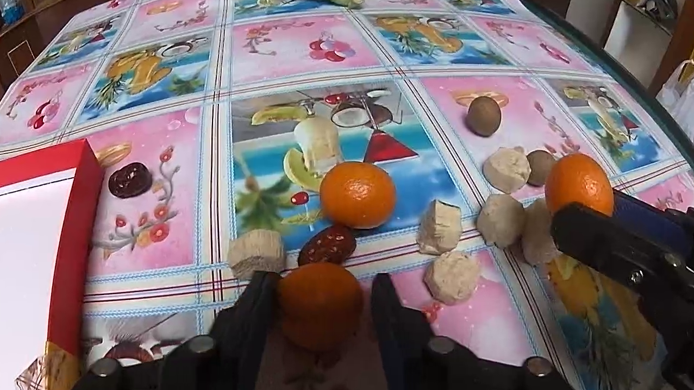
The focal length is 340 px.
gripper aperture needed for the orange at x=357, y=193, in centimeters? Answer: 3.4 cm
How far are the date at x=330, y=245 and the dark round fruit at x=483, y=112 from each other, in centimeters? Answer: 13.5 cm
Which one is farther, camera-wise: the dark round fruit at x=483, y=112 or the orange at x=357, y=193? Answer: The dark round fruit
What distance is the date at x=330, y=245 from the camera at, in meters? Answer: 0.142 m
